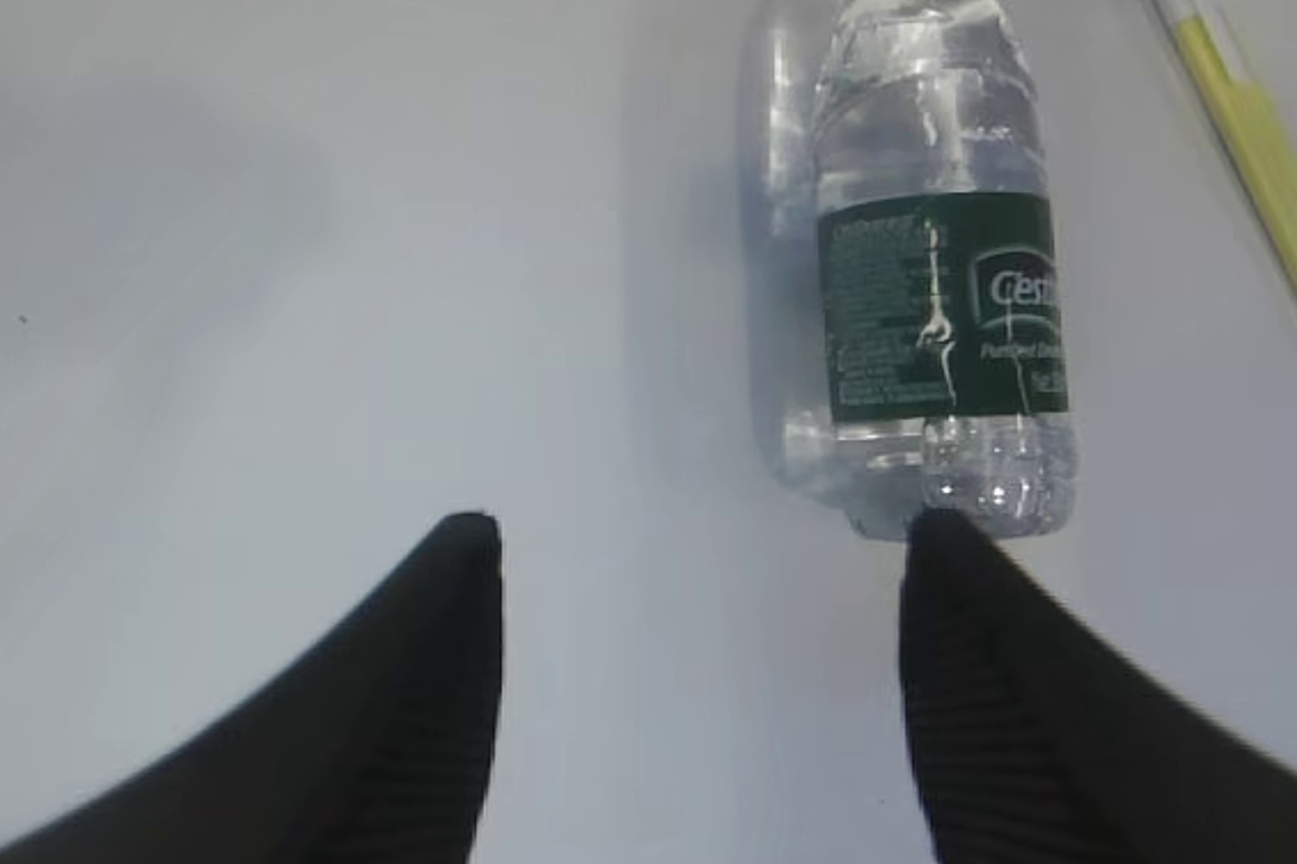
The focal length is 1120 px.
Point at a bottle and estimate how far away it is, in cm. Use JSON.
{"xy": [940, 292], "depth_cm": 26.6}
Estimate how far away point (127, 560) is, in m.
0.289
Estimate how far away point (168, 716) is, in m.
0.286
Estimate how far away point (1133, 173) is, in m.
0.335
